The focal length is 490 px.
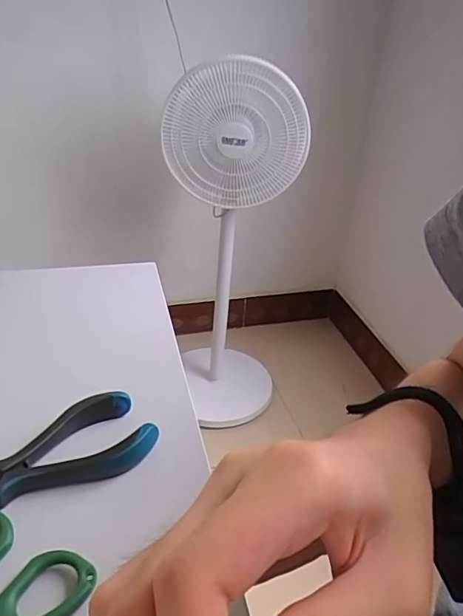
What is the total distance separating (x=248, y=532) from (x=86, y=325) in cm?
41.0

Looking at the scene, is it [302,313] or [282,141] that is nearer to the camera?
[282,141]

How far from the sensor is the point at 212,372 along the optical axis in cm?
153.3

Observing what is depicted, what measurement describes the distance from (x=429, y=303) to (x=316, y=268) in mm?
436

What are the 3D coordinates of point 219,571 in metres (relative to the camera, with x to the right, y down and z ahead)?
(-0.003, 0.059, 0.110)

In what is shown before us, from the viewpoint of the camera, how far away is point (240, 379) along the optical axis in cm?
156.7

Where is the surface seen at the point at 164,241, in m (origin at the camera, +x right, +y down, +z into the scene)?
(-0.227, -0.227, 1.657)

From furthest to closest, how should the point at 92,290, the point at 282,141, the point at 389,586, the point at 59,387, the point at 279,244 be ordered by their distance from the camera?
the point at 279,244
the point at 282,141
the point at 59,387
the point at 92,290
the point at 389,586

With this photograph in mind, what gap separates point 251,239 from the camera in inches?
54.38

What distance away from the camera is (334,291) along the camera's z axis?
1876mm

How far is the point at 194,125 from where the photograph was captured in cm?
109.1

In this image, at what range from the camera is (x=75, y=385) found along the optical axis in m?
0.536

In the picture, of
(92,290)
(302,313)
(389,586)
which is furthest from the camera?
(302,313)

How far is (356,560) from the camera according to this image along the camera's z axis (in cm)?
13.8

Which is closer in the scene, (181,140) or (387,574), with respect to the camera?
(387,574)

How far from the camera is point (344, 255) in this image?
162.5 cm

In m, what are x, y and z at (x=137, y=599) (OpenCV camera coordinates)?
(-0.022, 0.068, 0.115)

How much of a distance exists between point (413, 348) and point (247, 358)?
0.522 metres

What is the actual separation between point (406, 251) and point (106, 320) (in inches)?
43.38

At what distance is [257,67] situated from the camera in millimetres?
1013

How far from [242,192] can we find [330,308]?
86.9 centimetres

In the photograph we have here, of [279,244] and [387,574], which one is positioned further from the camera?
[279,244]

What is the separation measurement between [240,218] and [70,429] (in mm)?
997
